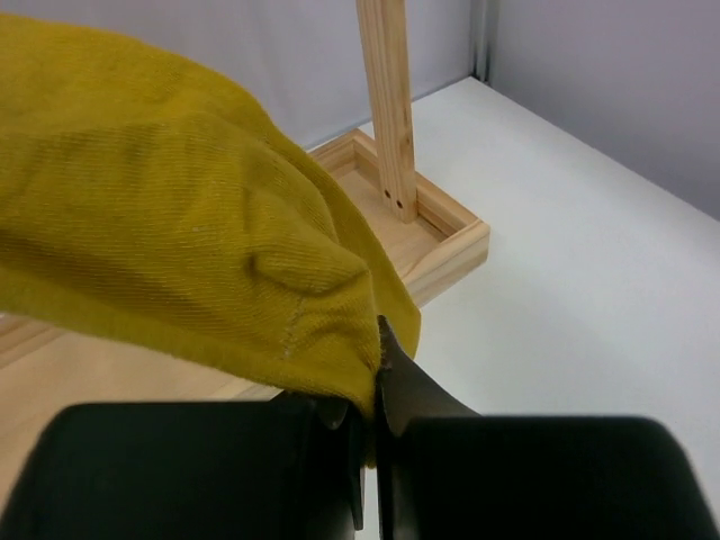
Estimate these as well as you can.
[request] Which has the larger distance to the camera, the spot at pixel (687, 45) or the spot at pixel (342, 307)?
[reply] the spot at pixel (687, 45)
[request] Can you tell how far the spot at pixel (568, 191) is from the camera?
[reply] 509 mm
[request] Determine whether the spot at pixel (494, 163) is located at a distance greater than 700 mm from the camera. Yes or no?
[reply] no
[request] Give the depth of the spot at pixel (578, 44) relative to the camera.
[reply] 551 mm
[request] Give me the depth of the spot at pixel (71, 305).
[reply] 78 mm
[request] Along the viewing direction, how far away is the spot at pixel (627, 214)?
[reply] 475 mm
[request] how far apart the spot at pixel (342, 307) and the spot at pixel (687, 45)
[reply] 542 mm
